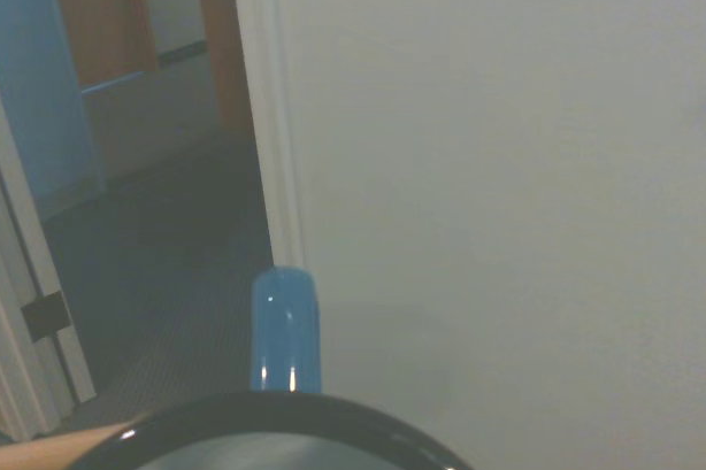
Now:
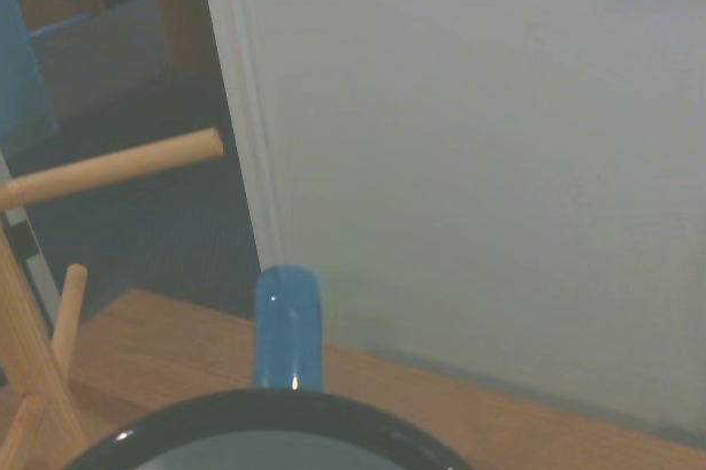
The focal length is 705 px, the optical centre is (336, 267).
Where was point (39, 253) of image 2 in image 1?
[71, 326]
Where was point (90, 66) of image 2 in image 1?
[139, 129]
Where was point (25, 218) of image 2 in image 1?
[59, 289]
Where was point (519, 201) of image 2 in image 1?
[582, 329]
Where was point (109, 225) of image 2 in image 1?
[145, 293]
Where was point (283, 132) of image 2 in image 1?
[321, 232]
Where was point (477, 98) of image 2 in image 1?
[537, 214]
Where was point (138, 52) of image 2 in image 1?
[187, 117]
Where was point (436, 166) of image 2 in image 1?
[487, 282]
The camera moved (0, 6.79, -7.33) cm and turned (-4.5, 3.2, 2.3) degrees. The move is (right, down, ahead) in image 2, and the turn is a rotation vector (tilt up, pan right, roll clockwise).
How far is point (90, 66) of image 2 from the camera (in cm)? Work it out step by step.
Same point in image 1: (139, 129)
Lens distortion: small
With the camera's turn undone = (139, 129) rotated by (4.5, -3.2, -2.3) degrees = (85, 77)
Disparity in y = 77 - 66 = 11 px
Pixels from centre = 77 - 267 = -190 px
Depth = (focal length * move down - pixels from centre * move ahead) / disparity = (705 * 6.79 - (-190) * (-7.33)) / 11 = (4786.95 - 1392.7) / 11 = 3394.25 / 11 = 308.6 cm
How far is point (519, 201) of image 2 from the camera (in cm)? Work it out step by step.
Same point in image 1: (582, 329)
Lens distortion: small
With the camera's turn undone = (582, 329) rotated by (4.5, -3.2, -2.3) degrees = (539, 264)
Disparity in y = 264 - 201 = 63 px
Pixels from centre = 264 - 267 = -3 px
Depth = (focal length * move down - pixels from centre * move ahead) / disparity = (705 * 6.79 - (-3) * (-7.33)) / 63 = (4786.95 - 21.99) / 63 = 4764.96 / 63 = 75.6 cm
